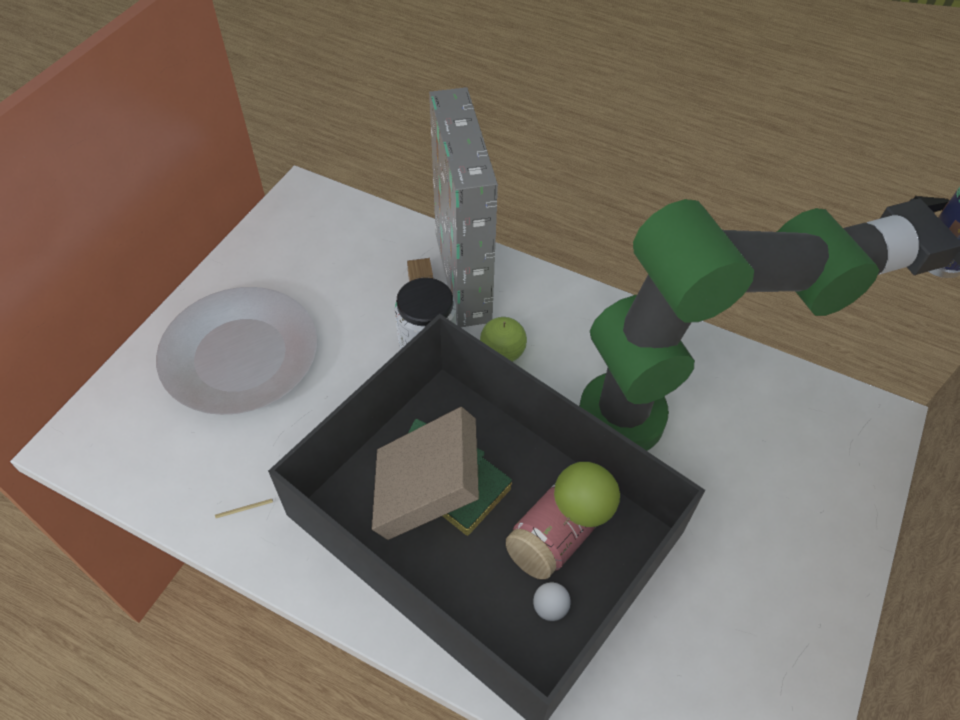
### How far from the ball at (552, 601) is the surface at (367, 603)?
approx. 220 millimeters

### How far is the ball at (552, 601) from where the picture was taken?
approx. 934 millimeters

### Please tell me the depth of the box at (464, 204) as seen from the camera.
approx. 1016 millimeters

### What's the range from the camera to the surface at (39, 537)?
approx. 1844 millimeters

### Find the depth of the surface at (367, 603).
approx. 976 millimeters

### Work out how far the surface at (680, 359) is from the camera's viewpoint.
approx. 947 millimeters

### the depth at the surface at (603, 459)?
approx. 1033 millimeters

